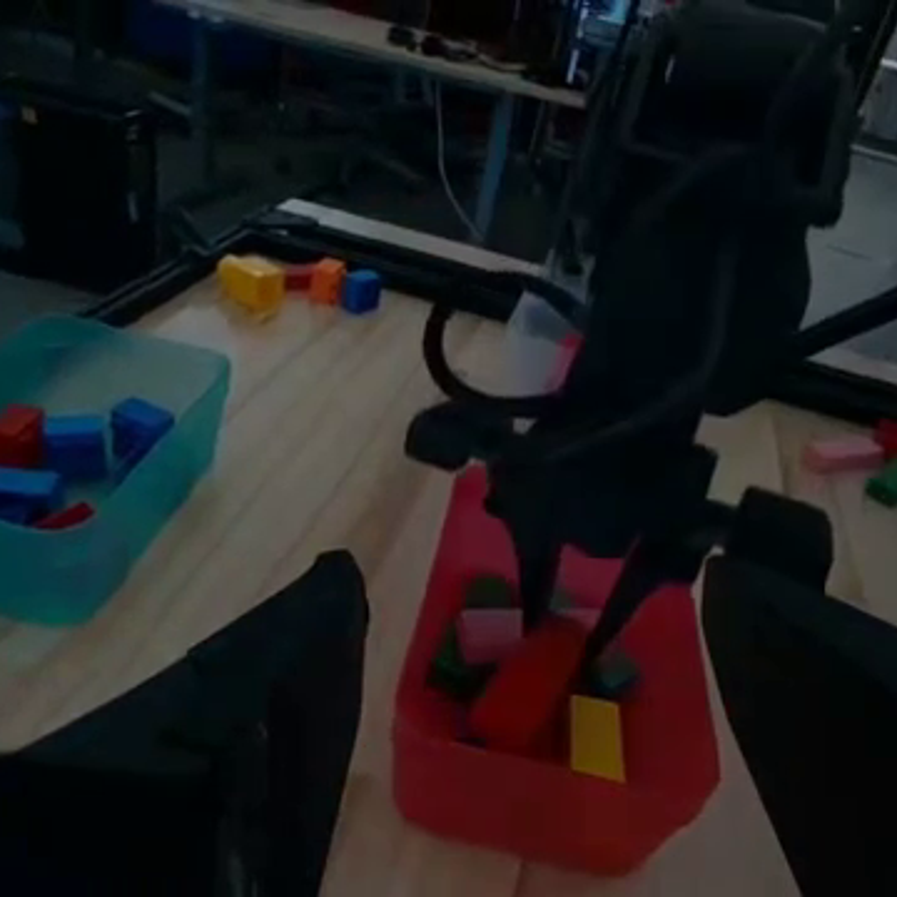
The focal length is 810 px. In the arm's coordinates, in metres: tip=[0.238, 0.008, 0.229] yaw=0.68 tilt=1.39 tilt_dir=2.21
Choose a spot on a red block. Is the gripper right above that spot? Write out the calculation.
Red block: pixel (13, 432)
Spot straight below the gripper: below the image
Error right in the image ~ -0.228 m
Error up in the image ~ 0.302 m
Image right, in the arm's axes = (cos(yaw), sin(yaw)) = (cos(0.68), sin(0.68)) = (0.778, 0.629)
Image up, in the arm's axes = (-sin(yaw), cos(yaw)) = (-0.629, 0.778)
Move = error right * image right + error up * image up = -0.228 * (0.778, 0.629) + 0.302 * (-0.629, 0.778) = (-0.367, 0.092) m
Target = tip + move = (0.238, 0.008) + (-0.367, 0.092) = (-0.129, 0.100) m
Distance to move = sqrt((-0.367)**2 + 0.092**2) = 0.378 m
Lined up (within 0.02 m)? 0.378 >= 0.02, so no
